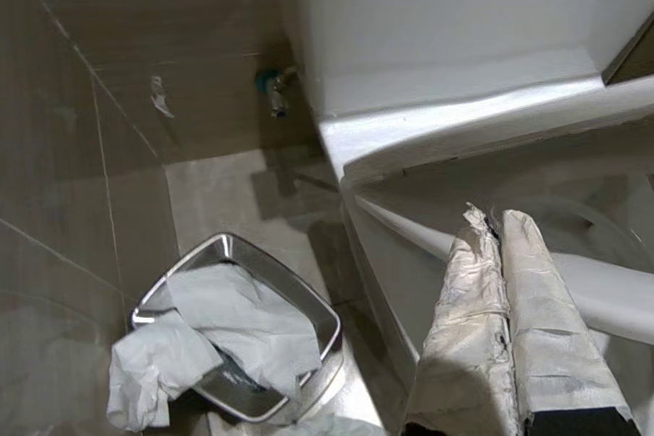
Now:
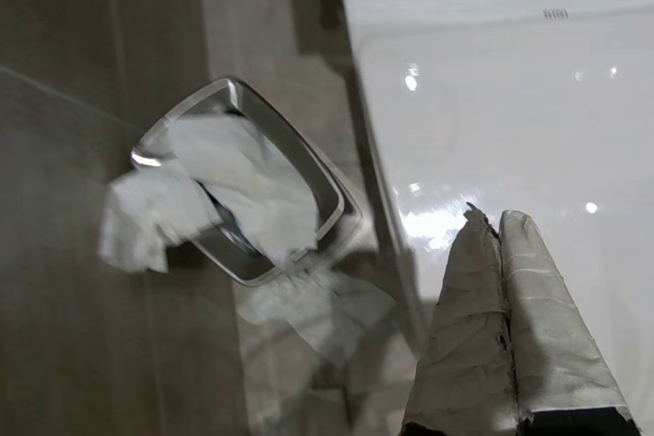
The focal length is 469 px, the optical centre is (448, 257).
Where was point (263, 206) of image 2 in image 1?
[262, 341]
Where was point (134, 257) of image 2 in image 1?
[138, 412]
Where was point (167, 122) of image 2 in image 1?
[166, 278]
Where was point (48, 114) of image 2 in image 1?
[65, 279]
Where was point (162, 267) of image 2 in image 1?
[164, 421]
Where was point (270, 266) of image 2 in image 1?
[278, 397]
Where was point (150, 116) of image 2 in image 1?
[140, 285]
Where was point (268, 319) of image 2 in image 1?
out of view
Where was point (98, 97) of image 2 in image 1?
[99, 266]
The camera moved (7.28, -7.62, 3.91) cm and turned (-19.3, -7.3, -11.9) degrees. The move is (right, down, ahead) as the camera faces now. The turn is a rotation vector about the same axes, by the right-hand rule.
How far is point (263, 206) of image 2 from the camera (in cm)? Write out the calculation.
In image 1: (262, 341)
Lens distortion: small
Without the rotation = (262, 341) rotated by (19.3, 7.3, 11.9) degrees = (330, 149)
Disparity in x = 330 − 263 = 67 px
Pixels from centre = 330 − 448 = -118 px
Depth = (focal length × move right − pixels from centre × move ahead) ÷ disparity = (469 × 7.28 − (-118) × 3.91) ÷ 67 = (3414.32 − (-461.38)) ÷ 67 = 3875.7 ÷ 67 = 57.8 cm
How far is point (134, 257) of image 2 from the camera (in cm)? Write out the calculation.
In image 1: (138, 412)
Lens distortion: small
Without the rotation = (138, 412) rotated by (19.3, 7.3, 11.9) degrees = (218, 191)
Disparity in x = 218 − 134 = 84 px
Pixels from centre = 218 − 448 = -230 px
Depth = (focal length × move right − pixels from centre × move ahead) ÷ disparity = (469 × 7.28 − (-230) × 3.91) ÷ 84 = (3414.32 − (-899.3)) ÷ 84 = 4313.62 ÷ 84 = 51.4 cm
